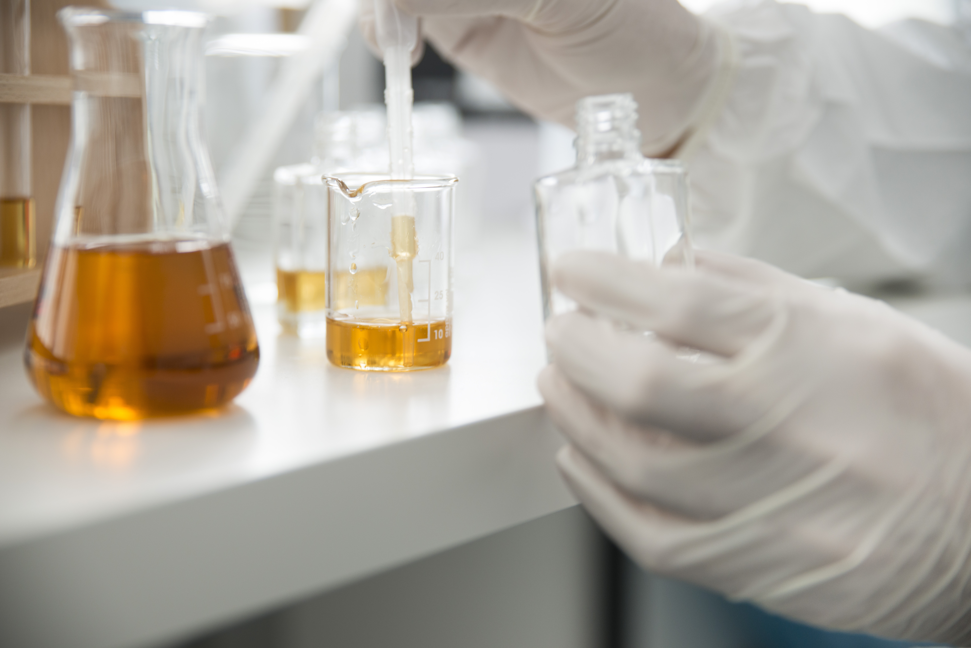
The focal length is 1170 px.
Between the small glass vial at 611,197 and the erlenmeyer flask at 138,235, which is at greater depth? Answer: the small glass vial
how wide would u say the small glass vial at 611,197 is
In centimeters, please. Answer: 4.3 cm
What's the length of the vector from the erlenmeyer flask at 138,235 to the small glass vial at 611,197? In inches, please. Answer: 5.1 in
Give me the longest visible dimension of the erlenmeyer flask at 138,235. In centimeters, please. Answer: 9.6 cm
